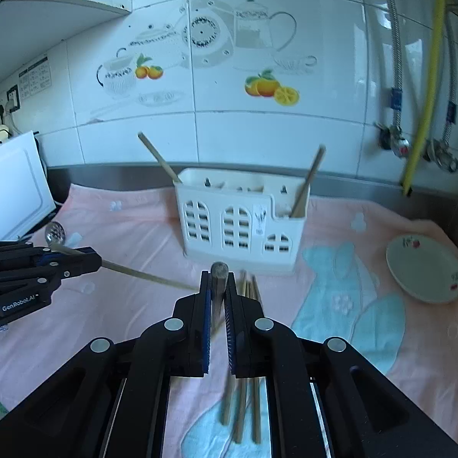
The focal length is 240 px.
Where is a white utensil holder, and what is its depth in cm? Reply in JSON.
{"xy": [234, 216], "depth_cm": 32.6}
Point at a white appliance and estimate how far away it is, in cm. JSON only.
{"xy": [15, 198], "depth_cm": 43.2}
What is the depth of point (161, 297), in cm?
33.5
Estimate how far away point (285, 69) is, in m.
0.341
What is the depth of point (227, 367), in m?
0.240
